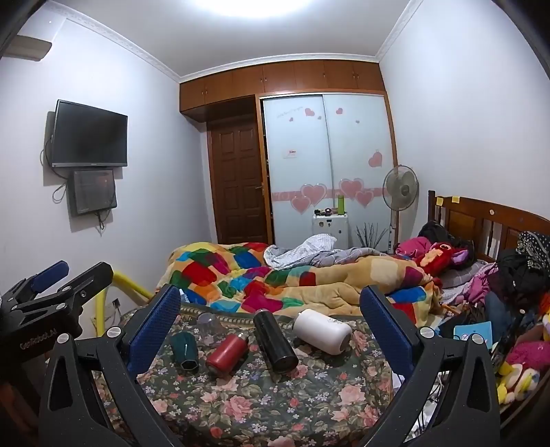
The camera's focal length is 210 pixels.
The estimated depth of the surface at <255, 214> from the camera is 3.02 meters.
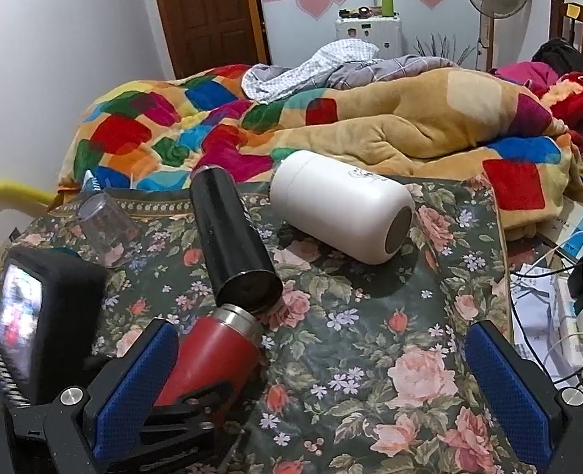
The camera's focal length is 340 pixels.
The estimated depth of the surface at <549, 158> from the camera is 0.50 meters.
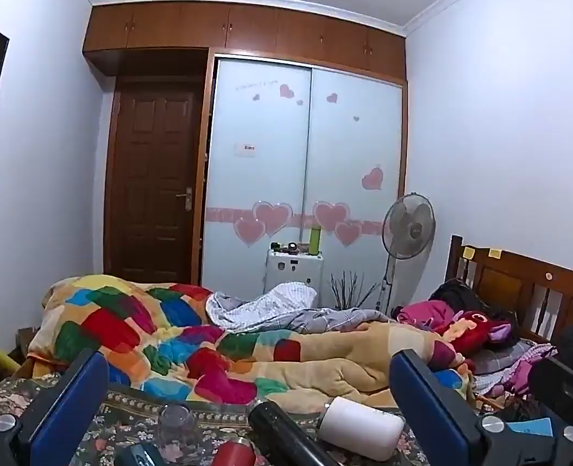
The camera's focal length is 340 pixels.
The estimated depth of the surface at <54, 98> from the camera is 1.64 meters.
